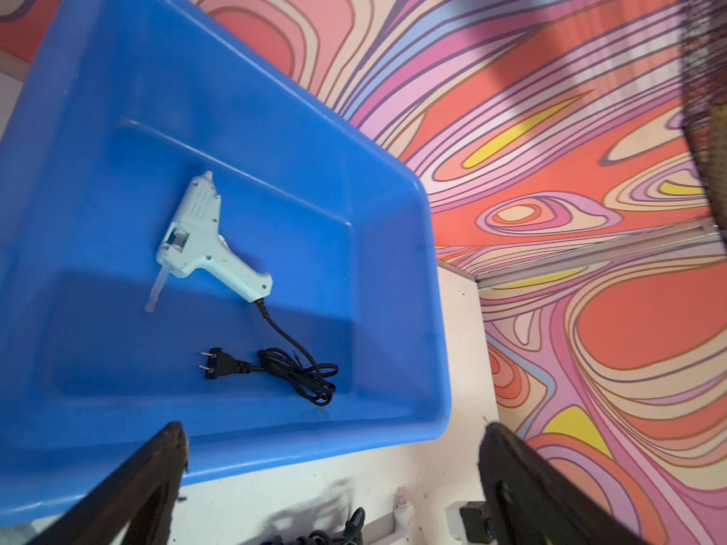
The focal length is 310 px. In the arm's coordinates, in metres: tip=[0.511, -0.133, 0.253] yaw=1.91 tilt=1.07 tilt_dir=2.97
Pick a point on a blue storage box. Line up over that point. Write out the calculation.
Blue storage box: pixel (43, 377)
Going straight down, the gripper lands at: (147, 418)
Offset right in the picture ≈ -0.071 m
Offset up in the picture ≈ 0.027 m
Picture right, in the arm's axes = (cos(yaw), sin(yaw)) = (cos(1.91), sin(1.91)) = (-0.333, 0.943)
Picture up, in the arm's axes = (-sin(yaw), cos(yaw)) = (-0.943, -0.333)
Move = offset right × picture right + offset up × picture up = -0.071 × (-0.333, 0.943) + 0.027 × (-0.943, -0.333) = (-0.002, -0.076) m
New position = tip + move = (0.511, -0.133) + (-0.002, -0.076) = (0.509, -0.209) m
Length of the move = √((-0.002)² + (-0.076)²) = 0.076 m
Already lined up (within 0.02 m)? 0.076 ≥ 0.02, so no
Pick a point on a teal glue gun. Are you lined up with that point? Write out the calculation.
Teal glue gun: pixel (192, 247)
Going straight down, the gripper lands at: (147, 418)
Offset right in the picture ≈ 0.004 m
Offset up in the picture ≈ 0.138 m
Picture right, in the arm's axes = (cos(yaw), sin(yaw)) = (cos(1.91), sin(1.91)) = (-0.333, 0.943)
Picture up, in the arm's axes = (-sin(yaw), cos(yaw)) = (-0.943, -0.333)
Move = offset right × picture right + offset up × picture up = 0.004 × (-0.333, 0.943) + 0.138 × (-0.943, -0.333) = (-0.131, -0.042) m
New position = tip + move = (0.511, -0.133) + (-0.131, -0.042) = (0.380, -0.175) m
Length of the move = √((-0.131)² + (-0.042)²) = 0.138 m
Lined up (within 0.02 m)? 0.138 ≥ 0.02, so no
